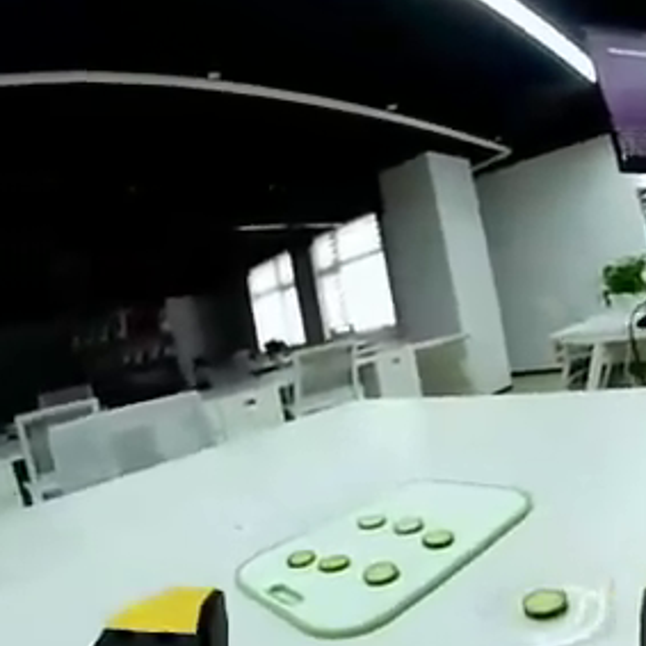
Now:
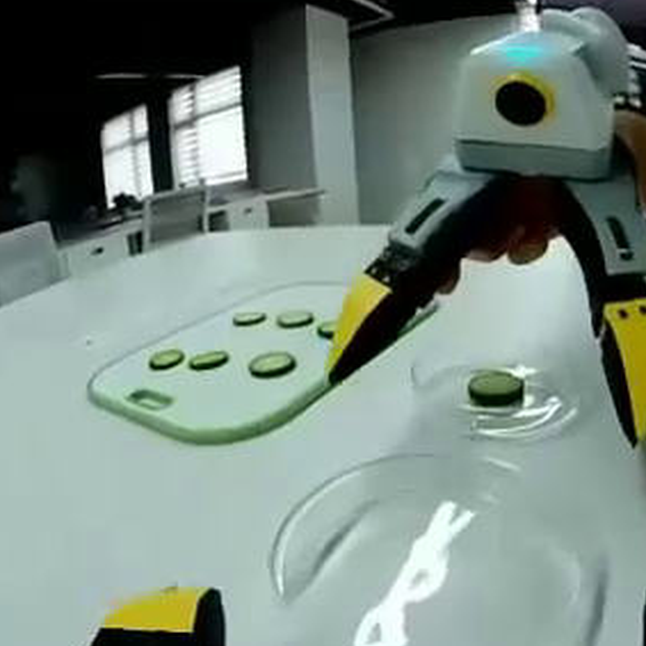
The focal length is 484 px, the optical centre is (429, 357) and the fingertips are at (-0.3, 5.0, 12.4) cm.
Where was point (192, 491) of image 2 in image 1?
out of view
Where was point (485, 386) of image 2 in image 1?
[535, 605]
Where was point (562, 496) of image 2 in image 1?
out of view
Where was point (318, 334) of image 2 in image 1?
[422, 544]
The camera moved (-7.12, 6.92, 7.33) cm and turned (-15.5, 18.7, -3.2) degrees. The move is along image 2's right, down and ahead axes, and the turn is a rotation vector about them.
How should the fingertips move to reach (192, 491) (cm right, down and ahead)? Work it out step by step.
In image 1: out of view, so can't triangulate
Estimated depth: about 19.9 cm
Right of the camera: about -11.0 cm
Down from the camera: about 6.2 cm
From the fingertips = (right, down, depth) - fingertips = (-11.0, 6.2, 19.9) - (-0.3, 5.0, 12.4) = (-10.7, 1.2, 7.5) cm
Is that point where the fingertips would close? no
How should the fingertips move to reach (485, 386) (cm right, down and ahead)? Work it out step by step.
In image 1: (535, 605)
Lens distortion: too large to triangulate
Estimated depth: about 26.9 cm
Right of the camera = (x - centre x) * depth / focal length = (485 - 429) * 26.9 / 484 = 3.1 cm
Down from the camera = (y - centre y) * depth / focal length = (386 - 357) * 26.9 / 484 = 1.6 cm
From the fingertips = (right, down, depth) - fingertips = (3.1, 1.6, 26.9) - (-0.3, 5.0, 12.4) = (3.4, -3.4, 14.5) cm
Is that point where the fingertips would close? no
